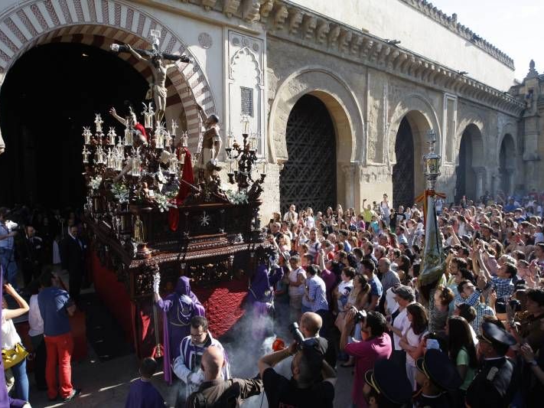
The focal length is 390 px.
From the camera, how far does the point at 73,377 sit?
495 cm

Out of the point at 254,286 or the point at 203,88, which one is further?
the point at 203,88

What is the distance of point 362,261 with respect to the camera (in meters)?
5.09

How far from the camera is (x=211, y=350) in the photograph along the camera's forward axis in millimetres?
2739

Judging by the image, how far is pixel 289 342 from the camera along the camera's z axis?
5635mm

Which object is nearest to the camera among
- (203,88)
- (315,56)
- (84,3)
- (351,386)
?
(351,386)

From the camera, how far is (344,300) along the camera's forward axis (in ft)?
17.1

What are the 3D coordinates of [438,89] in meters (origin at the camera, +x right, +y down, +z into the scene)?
(7.73, -5.31, 18.43)

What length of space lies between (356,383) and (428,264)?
1.68 m

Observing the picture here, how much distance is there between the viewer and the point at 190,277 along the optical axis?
208 inches

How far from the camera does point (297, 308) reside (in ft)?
20.1

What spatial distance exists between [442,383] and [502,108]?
25.9 metres

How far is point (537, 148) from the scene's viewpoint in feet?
83.2

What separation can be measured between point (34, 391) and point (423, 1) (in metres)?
20.5

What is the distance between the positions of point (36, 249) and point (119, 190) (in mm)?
3604

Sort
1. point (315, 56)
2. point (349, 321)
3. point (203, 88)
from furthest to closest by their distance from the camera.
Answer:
point (315, 56)
point (203, 88)
point (349, 321)

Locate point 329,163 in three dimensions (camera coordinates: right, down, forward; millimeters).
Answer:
(2172, -1539, 14935)

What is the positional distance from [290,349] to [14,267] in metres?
6.43

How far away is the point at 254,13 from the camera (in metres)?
10.7

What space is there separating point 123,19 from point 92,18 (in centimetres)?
68

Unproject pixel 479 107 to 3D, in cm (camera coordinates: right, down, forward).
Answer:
(1145, -533, 2189)

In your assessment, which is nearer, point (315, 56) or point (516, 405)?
point (516, 405)

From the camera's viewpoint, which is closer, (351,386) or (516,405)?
(516,405)
